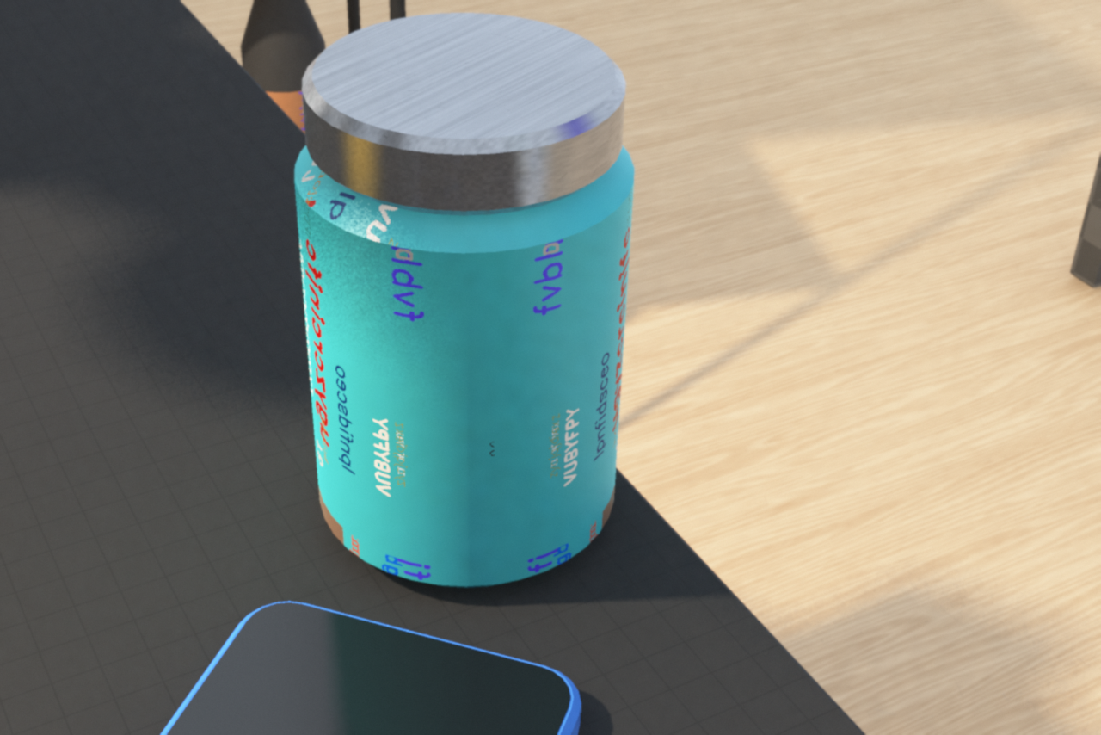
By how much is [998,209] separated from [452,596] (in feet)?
5.24

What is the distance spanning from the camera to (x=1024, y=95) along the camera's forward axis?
6.793 ft

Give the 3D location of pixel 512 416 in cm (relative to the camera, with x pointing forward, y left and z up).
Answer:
(29.4, 0.7, -0.9)

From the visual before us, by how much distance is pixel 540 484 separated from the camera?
0.31 meters

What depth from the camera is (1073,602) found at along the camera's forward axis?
125.9cm

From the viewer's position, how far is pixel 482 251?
10.69 inches

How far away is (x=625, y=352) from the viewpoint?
1540mm

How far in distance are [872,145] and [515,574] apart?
1.70m

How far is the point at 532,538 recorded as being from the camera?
314 mm

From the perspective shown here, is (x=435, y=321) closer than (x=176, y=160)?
Yes

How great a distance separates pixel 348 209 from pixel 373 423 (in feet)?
0.15

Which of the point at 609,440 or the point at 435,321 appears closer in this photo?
the point at 435,321

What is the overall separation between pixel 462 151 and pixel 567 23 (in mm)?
2025

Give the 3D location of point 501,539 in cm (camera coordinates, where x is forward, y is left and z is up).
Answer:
(31.1, 1.0, -3.5)

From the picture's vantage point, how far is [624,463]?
139.3cm

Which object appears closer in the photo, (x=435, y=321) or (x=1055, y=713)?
(x=435, y=321)

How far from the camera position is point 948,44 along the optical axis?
2.21m
